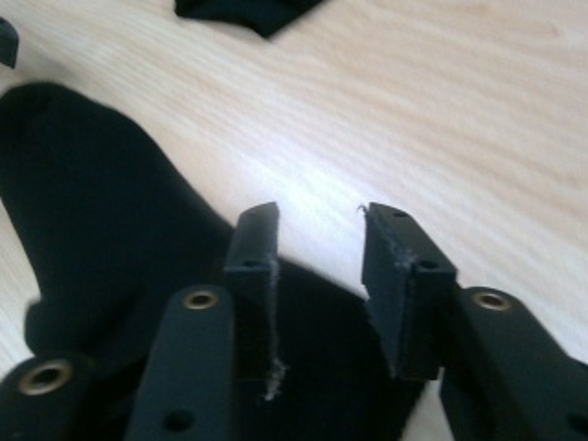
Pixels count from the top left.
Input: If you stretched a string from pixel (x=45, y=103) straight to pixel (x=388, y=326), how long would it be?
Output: approx 224 mm
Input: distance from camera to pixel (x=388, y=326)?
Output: Close to 87 mm.
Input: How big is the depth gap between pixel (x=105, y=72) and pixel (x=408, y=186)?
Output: Pixel (x=105, y=72) sits 63 mm further back.
